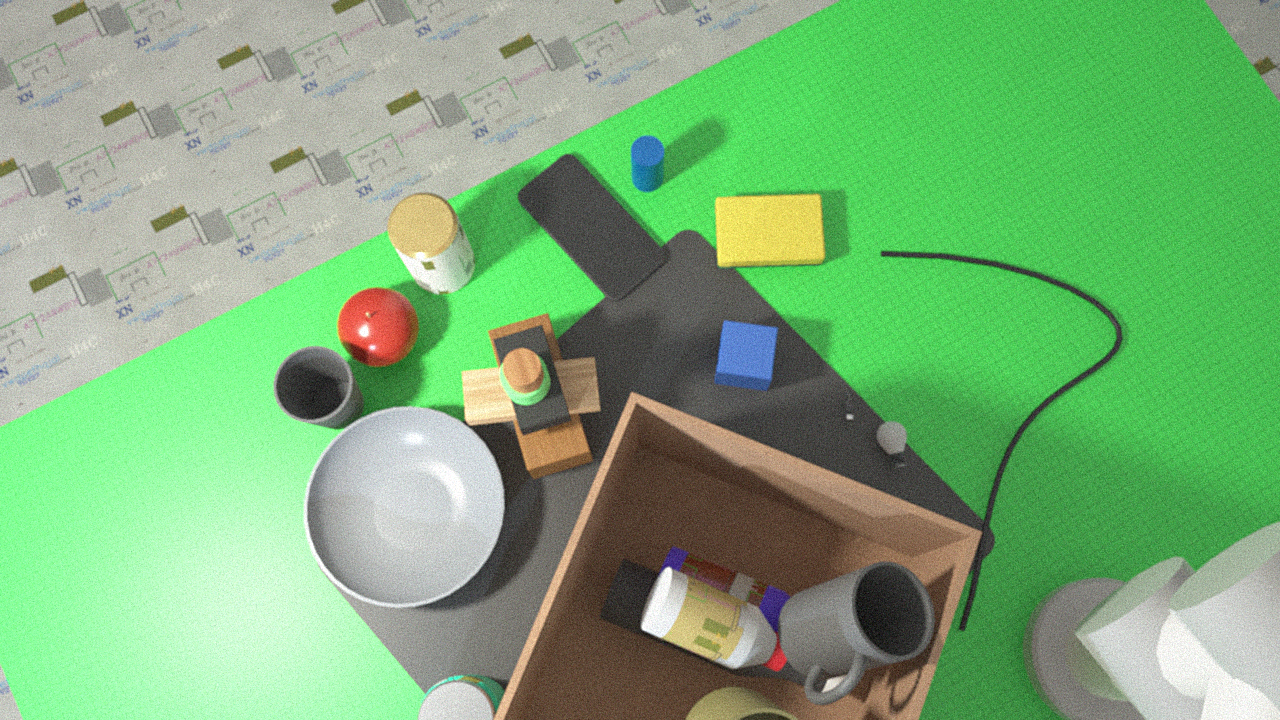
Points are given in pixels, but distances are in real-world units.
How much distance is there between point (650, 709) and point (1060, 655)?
383 millimetres

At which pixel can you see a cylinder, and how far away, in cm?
(523, 371), 101.2 cm

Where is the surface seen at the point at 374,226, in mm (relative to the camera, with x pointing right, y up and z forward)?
(-453, 228, 2034)

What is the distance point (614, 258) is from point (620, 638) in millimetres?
380

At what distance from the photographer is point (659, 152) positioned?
1.19 metres

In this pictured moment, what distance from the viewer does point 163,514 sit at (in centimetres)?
117.3

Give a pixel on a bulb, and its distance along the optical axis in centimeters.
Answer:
(893, 441), 115.6 centimeters

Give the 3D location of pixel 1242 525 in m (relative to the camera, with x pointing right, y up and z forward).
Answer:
(0.588, -0.162, 1.163)

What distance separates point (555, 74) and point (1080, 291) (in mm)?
1153

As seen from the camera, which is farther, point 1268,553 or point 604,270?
point 604,270

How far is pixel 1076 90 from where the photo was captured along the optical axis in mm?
1274

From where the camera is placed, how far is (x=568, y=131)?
2074mm

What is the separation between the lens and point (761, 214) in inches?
47.82

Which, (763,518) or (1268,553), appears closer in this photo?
(1268,553)

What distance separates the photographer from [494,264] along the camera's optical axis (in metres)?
1.23

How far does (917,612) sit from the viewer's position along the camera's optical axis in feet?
3.09

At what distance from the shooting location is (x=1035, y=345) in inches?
47.53

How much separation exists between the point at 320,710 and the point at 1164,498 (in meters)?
0.84

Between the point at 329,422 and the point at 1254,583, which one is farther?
the point at 329,422
